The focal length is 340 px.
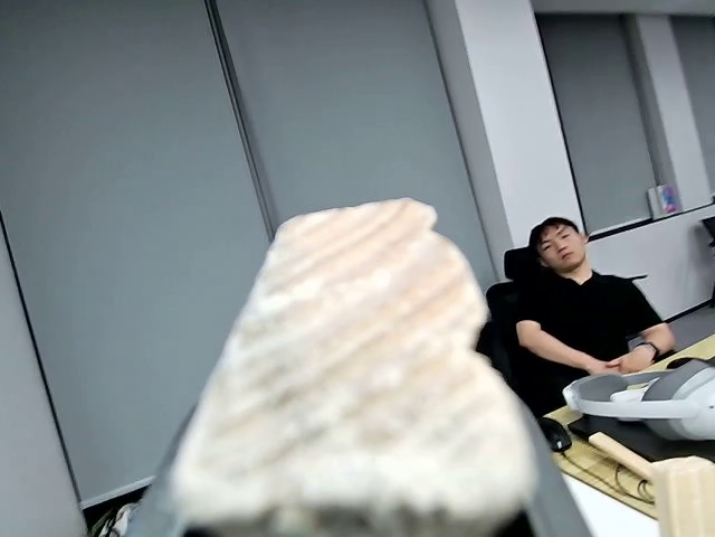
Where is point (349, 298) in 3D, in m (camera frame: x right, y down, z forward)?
(-0.002, 0.002, 0.068)

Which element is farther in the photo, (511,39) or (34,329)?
(511,39)

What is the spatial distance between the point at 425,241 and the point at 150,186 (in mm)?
1635

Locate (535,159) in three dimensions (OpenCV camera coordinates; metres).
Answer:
(0.898, -0.648, 1.713)

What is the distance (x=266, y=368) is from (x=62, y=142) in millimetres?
1774

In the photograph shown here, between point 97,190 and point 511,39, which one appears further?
point 511,39

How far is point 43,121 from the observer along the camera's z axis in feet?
4.201

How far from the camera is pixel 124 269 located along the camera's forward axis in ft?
4.482

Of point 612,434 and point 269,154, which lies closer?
point 612,434

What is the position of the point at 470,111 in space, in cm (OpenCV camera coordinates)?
(56.9, -88.8, 170.8)

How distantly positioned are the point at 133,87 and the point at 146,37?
227mm

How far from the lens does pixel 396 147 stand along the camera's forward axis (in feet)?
5.783

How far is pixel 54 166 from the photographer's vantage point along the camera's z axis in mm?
1294

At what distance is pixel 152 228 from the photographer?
139.9 centimetres

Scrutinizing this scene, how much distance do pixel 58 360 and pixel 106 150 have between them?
33.07 inches

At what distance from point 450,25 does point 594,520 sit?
2030mm

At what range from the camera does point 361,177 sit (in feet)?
5.618

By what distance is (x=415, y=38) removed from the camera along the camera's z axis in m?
1.788

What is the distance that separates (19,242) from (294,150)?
113.9cm

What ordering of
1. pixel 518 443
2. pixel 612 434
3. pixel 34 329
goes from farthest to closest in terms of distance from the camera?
1. pixel 34 329
2. pixel 612 434
3. pixel 518 443

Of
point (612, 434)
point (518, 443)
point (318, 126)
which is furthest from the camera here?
point (318, 126)

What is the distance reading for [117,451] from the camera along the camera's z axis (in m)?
1.337

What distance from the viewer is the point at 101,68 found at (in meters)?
1.345
